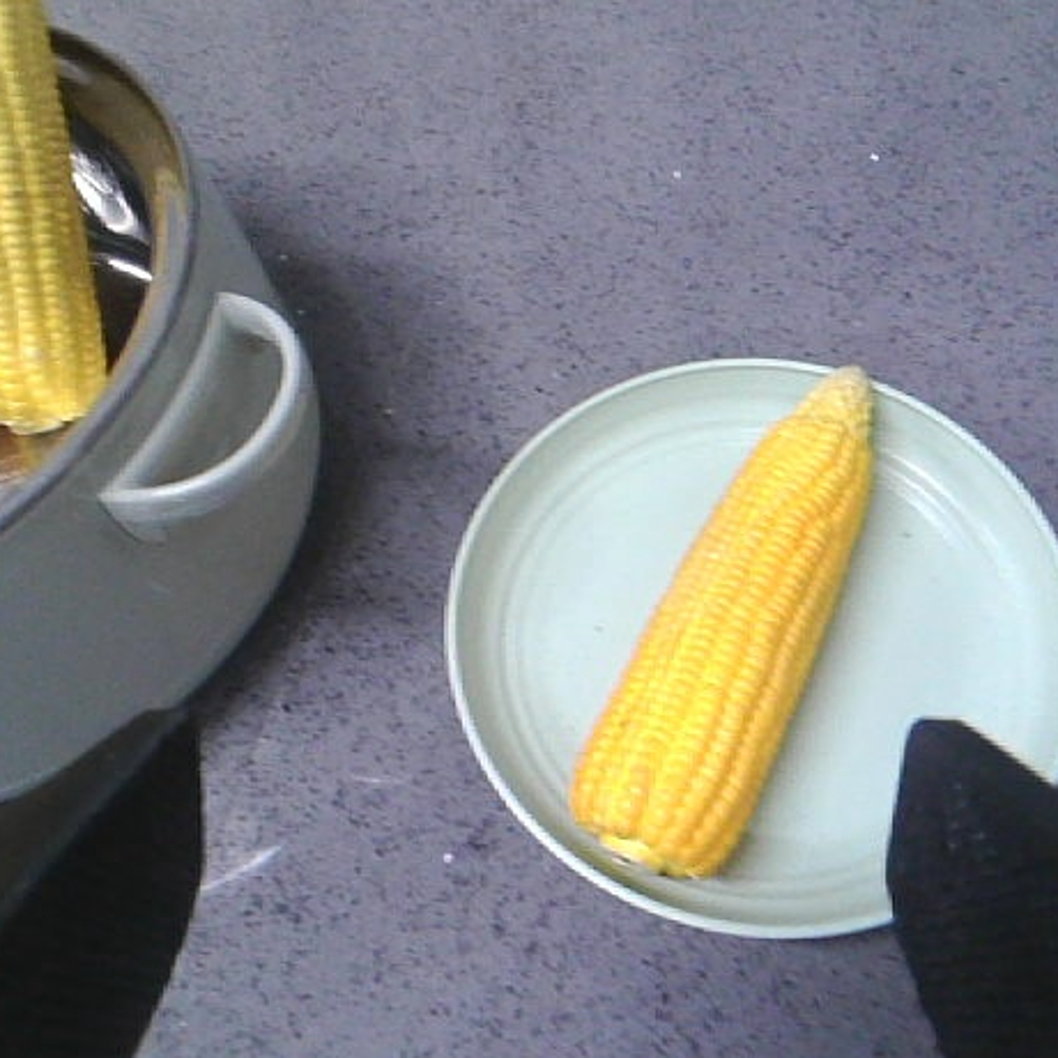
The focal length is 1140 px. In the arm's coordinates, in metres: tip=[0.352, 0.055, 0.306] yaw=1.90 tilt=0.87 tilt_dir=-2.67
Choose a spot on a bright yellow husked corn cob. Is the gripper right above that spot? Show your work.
Bright yellow husked corn cob: at (686, 734)
Spot straight below the gripper: (675, 1014)
Gap right in the image ≈ 0.009 m
Gap up in the image ≈ 0.069 m
Image right, in the arm's axes = (cos(yaw), sin(yaw)) = (cos(1.90), sin(1.90)) = (-0.323, 0.946)
Image up, in the arm's axes = (-sin(yaw), cos(yaw)) = (-0.946, -0.323)
Move = gap right × image right + gap up × image up = 0.009 × (-0.323, 0.946) + 0.069 × (-0.946, -0.323) = (-0.068, -0.014) m
Target = tip + move = (0.352, 0.055) + (-0.068, -0.014) = (0.284, 0.041) m
Length of the move = √((-0.068)² + (-0.014)²) = 0.069 m
Lined up (within 0.02 m)? 0.069 ≥ 0.02, so no
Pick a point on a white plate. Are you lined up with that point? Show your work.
White plate: at (957, 624)
Spot straight below the gripper: (675, 1014)
Gap right in the image ≈ 0.095 m
Gap up in the image ≈ 0.115 m
Image right, in the arm's axes = (cos(yaw), sin(yaw)) = (cos(1.90), sin(1.90)) = (-0.323, 0.946)
Image up, in the arm's axes = (-sin(yaw), cos(yaw)) = (-0.946, -0.323)
Move = gap right × image right + gap up × image up = 0.095 × (-0.323, 0.946) + 0.115 × (-0.946, -0.323) = (-0.139, 0.053) m
Target = tip + move = (0.352, 0.055) + (-0.139, 0.053) = (0.213, 0.108) m
Length of the move = √((-0.139)² + 0.053²) = 0.149 m
Lined up (within 0.02 m)? 0.149 ≥ 0.02, so no
